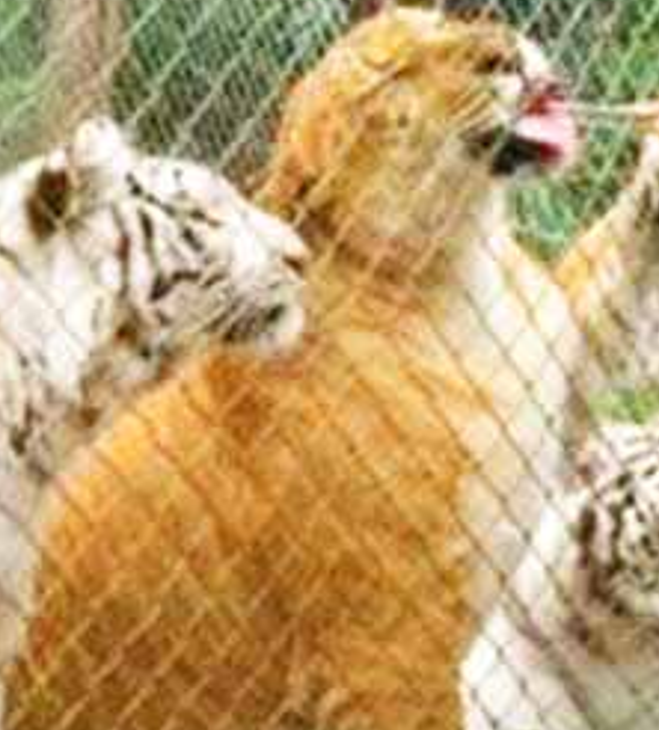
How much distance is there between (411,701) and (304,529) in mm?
282

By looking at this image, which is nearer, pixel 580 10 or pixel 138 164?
pixel 138 164

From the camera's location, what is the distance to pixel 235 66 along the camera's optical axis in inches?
217

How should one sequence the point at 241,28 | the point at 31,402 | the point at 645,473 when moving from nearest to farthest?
the point at 31,402, the point at 645,473, the point at 241,28

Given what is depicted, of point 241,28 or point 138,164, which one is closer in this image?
point 138,164

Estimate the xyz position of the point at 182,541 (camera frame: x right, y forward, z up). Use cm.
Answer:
(-21, 341, -25)

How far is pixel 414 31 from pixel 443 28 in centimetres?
4

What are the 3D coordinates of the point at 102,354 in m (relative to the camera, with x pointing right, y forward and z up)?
(-0.29, 3.14, 0.01)

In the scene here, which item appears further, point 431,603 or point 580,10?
point 580,10

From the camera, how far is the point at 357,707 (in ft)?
11.1

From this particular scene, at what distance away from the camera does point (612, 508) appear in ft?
13.0

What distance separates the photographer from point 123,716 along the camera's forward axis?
137 inches

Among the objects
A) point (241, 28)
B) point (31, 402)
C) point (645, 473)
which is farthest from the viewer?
point (241, 28)

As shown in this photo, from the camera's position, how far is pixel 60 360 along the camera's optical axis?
310 cm

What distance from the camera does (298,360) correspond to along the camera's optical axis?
3405mm

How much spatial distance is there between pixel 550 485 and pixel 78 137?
99 centimetres

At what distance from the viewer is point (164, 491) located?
3441 millimetres

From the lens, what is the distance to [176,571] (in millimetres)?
3414

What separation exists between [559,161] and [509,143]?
0.10m

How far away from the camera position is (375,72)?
3.28m

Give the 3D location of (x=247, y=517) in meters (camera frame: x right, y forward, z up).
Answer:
(-0.11, 3.38, -0.21)

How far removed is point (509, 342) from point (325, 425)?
34 centimetres

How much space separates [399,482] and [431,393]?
142mm
